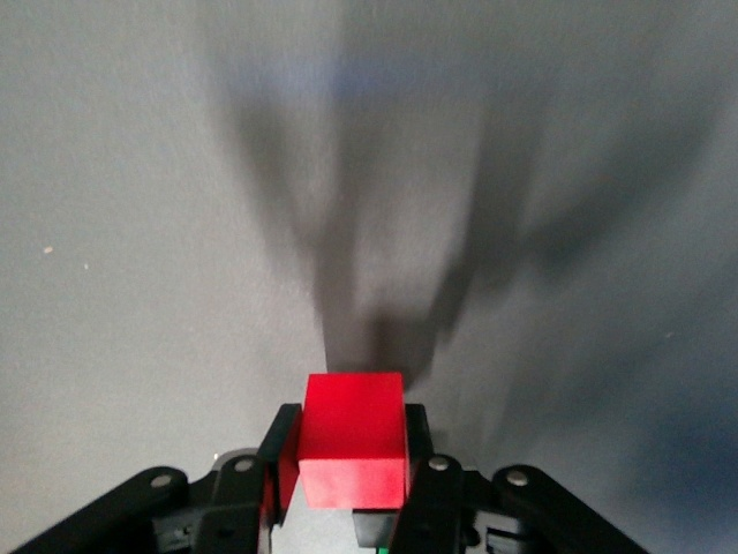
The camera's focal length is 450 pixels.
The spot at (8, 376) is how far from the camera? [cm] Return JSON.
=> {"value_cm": 19.3}
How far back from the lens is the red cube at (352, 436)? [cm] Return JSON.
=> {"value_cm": 13.9}
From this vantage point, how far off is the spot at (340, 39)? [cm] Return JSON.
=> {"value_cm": 11.3}
